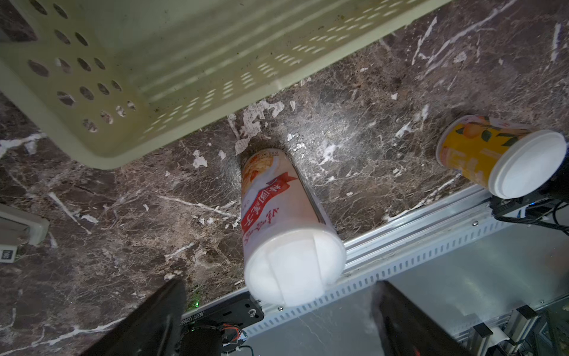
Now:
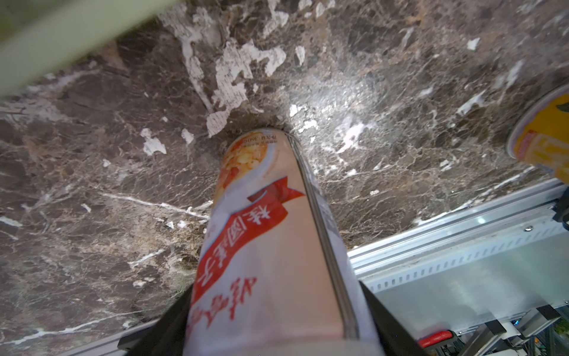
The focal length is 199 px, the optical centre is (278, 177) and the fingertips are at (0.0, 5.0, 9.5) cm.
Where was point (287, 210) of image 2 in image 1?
[289, 184]
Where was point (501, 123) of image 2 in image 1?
[427, 142]
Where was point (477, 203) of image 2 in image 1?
[429, 202]
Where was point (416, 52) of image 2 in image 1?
[361, 101]
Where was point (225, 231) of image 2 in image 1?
[257, 198]
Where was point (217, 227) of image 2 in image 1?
[251, 198]
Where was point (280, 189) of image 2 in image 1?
[284, 177]
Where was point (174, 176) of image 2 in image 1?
[210, 183]
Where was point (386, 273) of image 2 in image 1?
[370, 266]
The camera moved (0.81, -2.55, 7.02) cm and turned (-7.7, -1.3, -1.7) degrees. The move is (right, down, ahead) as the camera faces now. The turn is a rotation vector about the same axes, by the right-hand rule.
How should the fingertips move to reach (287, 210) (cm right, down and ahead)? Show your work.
Match in image 1: (289, 184)
Lens distortion: small
With the camera's turn undone = (289, 184) rotated by (7.7, 1.3, 1.7) degrees = (294, 158)
Parallax in y = 158 - 210 = -52 px
Pixels from centre = 158 - 177 = -19 px
Depth = (focal length * move down - pixels from centre * move ahead) / parallax = (199 * (-2.55) - (-19) * 7.02) / (-52) = (-507.45 - (-133.38)) / (-52) = -374.07 / (-52) = 7.2 cm
Right of the camera = (x - centre x) * depth / focal length = (287 - 278) * 7.2 / 199 = 0.3 cm
Down from the camera = (y - centre y) * depth / focal length = (210 - 177) * 7.2 / 199 = 1.2 cm
Offset = (right, down, depth) - fingertips = (0.3, 1.2, 7.2) - (0.0, 5.0, 9.5) = (0.3, -3.8, -2.3) cm
Between the fingers? no
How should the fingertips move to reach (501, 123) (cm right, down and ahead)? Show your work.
Match in image 1: (427, 142)
Lens distortion: small
With the camera's turn undone = (427, 142) rotated by (7.7, 1.3, 1.7) degrees = (441, 117)
Parallax in x = 441 - 501 = -60 px
Pixels from centre = 441 - 278 = 163 px
Depth = (focal length * move right - pixels from centre * move ahead) / parallax = (199 * 0.81 - 163 * 7.02) / (-60) = (161.19 - 1144.26) / (-60) = -983.07 / (-60) = 16.4 cm
Right of the camera: about 18.4 cm
Down from the camera: about -4.1 cm
Offset = (right, down, depth) - fingertips = (18.4, -4.1, 16.4) - (0.0, 5.0, 9.5) = (18.4, -9.1, 6.9) cm
Between the fingers? no
